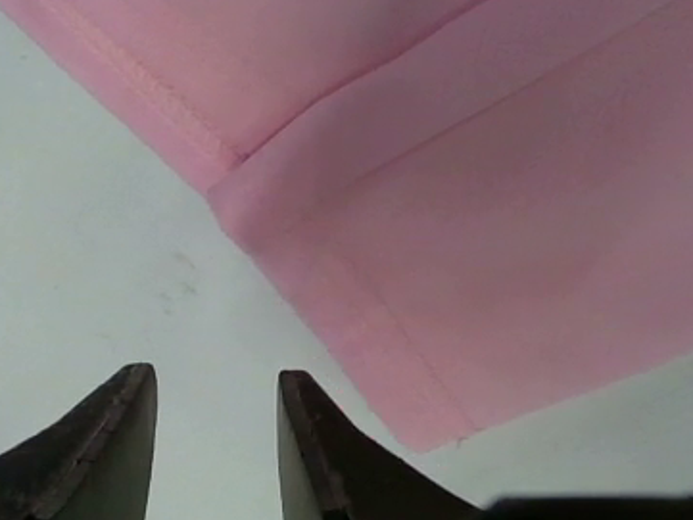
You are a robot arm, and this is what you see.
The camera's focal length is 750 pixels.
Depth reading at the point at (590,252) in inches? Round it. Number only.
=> 7
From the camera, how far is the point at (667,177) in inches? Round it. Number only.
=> 7
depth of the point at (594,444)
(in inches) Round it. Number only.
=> 8
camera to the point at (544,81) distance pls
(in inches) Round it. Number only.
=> 6
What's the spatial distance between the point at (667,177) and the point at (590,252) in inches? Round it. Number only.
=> 1
